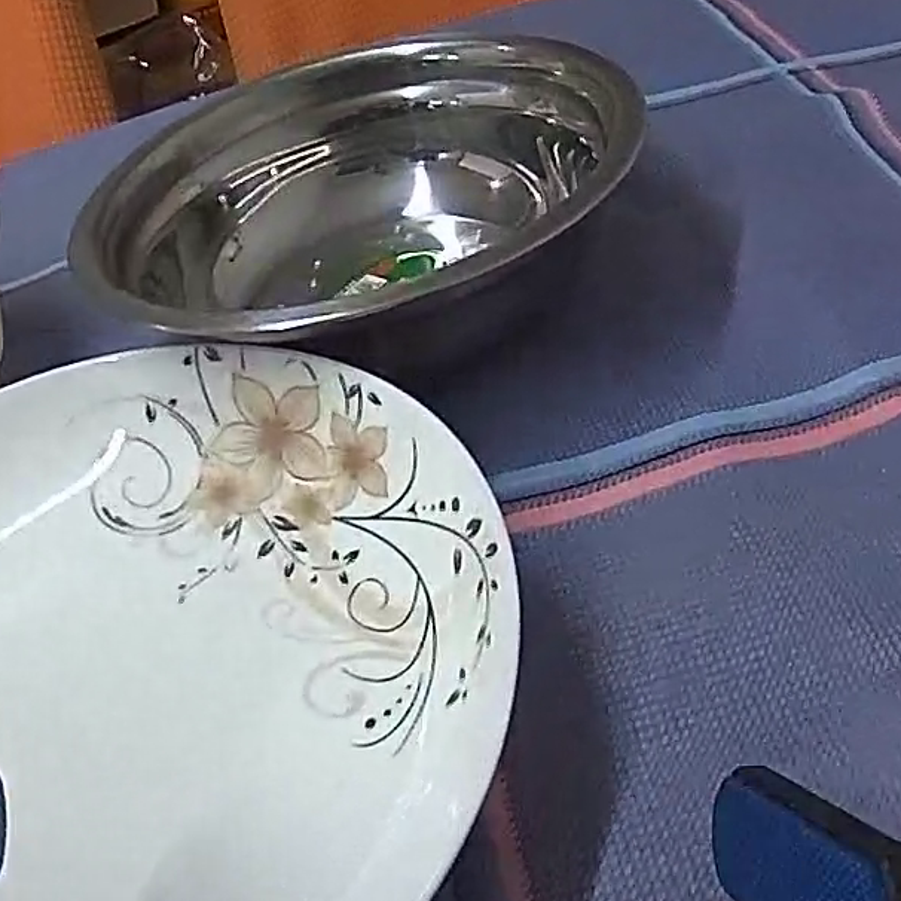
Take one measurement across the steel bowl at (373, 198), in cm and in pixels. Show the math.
Physical size: about 12.5 cm
Edges: (88, 297), (644, 136)
Size in the image = sqrt((644 - 88)^2 + (297 - 136)^2) = 579 px
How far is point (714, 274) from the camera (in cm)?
25.3
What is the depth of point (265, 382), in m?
0.224
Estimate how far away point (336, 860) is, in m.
0.162
